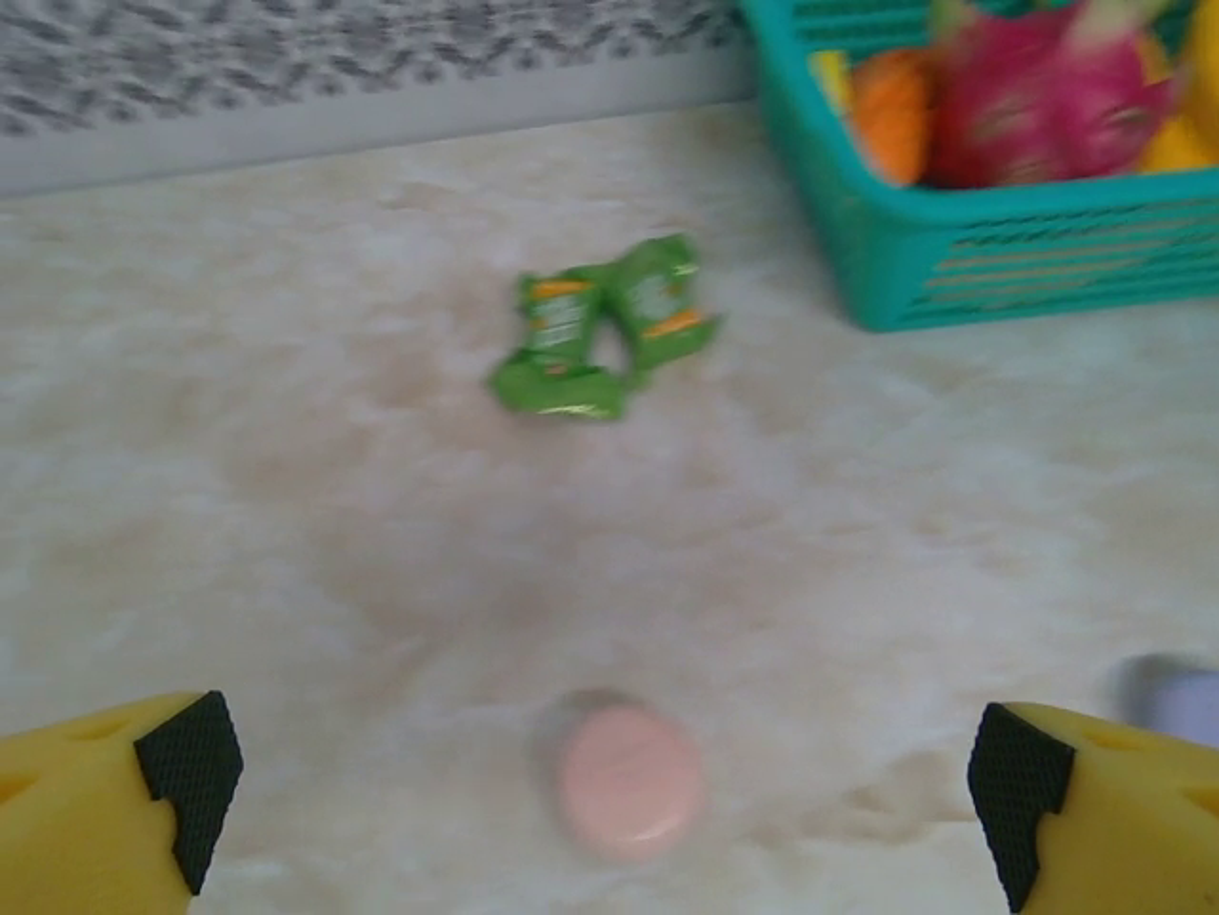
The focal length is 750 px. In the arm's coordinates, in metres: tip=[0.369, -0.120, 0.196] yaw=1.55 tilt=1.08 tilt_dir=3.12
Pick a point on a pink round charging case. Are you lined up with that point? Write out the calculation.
Pink round charging case: pixel (629, 776)
Where the gripper would land if it went straight down: (602, 901)
Error right in the image ≈ 0.008 m
Error up in the image ≈ 0.034 m
Image right, in the arm's axes = (cos(yaw), sin(yaw)) = (cos(1.55), sin(1.55)) = (0.021, 1.000)
Image up, in the arm's axes = (-sin(yaw), cos(yaw)) = (-1.000, 0.021)
Move = error right · image right + error up · image up = 0.008 · (0.021, 1.000) + 0.034 · (-1.000, 0.021) = (-0.034, 0.009) m
Goal = tip + move = (0.369, -0.120) + (-0.034, 0.009) = (0.335, -0.111) m
Length of the move = √((-0.034)² + 0.009²) = 0.035 m
Lined up (within 0.02 m)? 0.035 ≥ 0.02, so no
